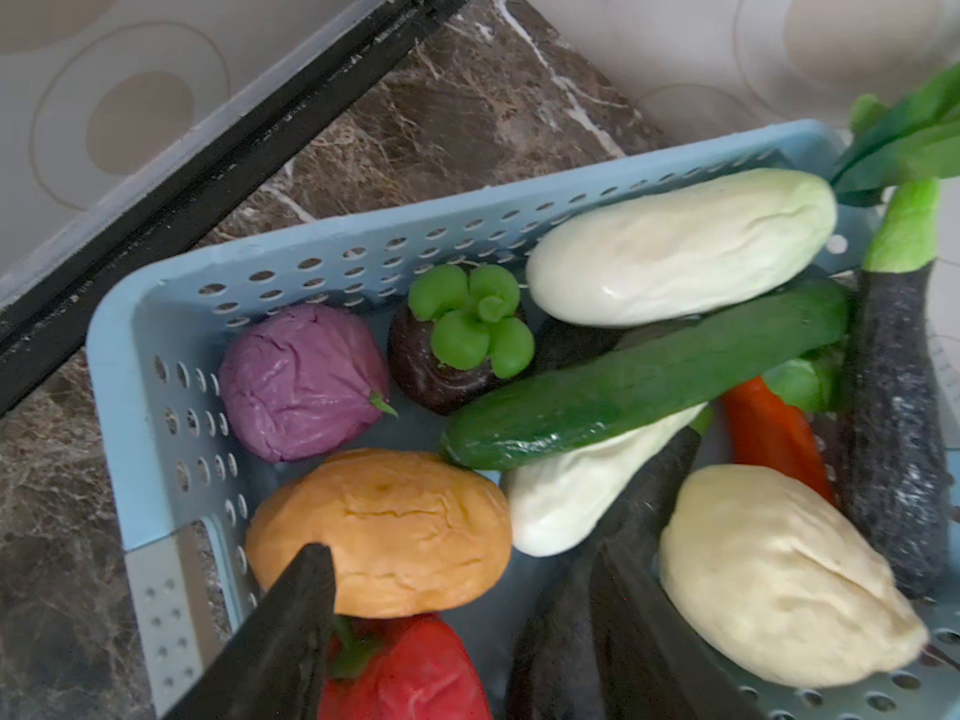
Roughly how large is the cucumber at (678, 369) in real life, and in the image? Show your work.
Physical span ≈ 17.9 cm
Endpoints: (442, 452), (849, 310)
Span in the image = √((849 − 442)² + (452 − 310)²) = 431 px
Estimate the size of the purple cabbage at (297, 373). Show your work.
Physical span ≈ 4.7 cm
Endpoints: (270, 318), (335, 448)
Span in the image = √((335 − 270)² + (448 − 318)²) = 145 px
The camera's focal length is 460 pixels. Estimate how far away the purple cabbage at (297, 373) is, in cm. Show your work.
Distance = focal length × physical span ÷ span in the image = 460 × 4.7 ÷ 145 = 14.9 cm
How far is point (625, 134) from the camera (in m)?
0.285
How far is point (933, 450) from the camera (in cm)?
17.6
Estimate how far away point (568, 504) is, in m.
0.172
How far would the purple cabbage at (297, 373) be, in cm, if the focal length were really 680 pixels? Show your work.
Distance = focal length × physical span ÷ span in the image = 680 × 4.7 ÷ 145 = 22.0 cm
